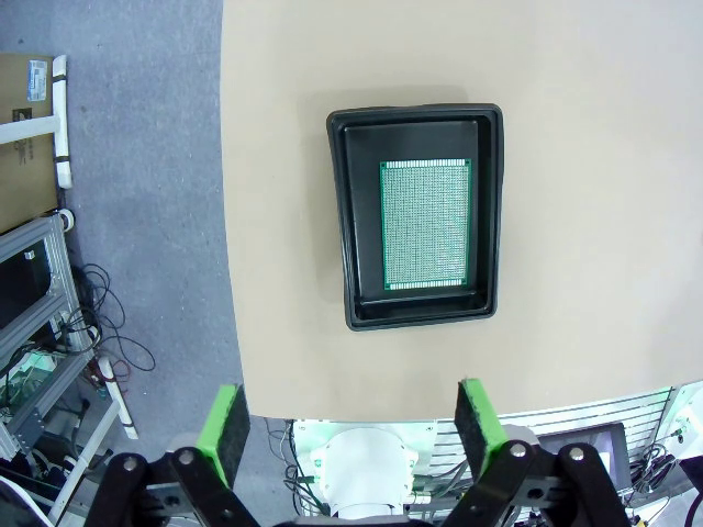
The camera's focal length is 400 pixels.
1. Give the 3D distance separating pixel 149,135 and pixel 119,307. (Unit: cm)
70.9
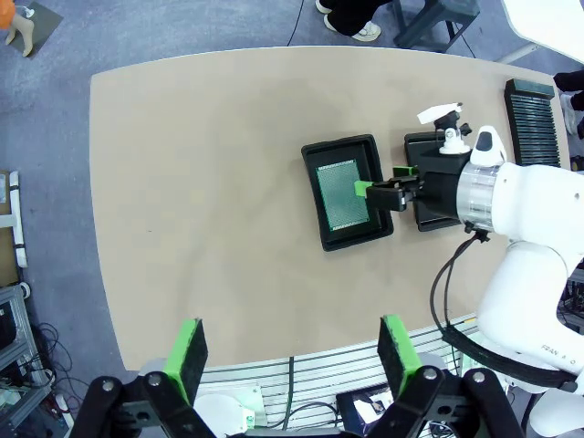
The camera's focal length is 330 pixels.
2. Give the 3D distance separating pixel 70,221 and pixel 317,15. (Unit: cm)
160.2
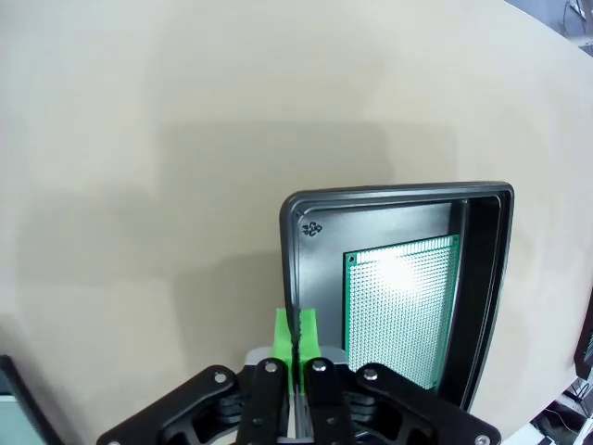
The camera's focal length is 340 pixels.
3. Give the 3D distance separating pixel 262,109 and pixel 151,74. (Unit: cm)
6.8
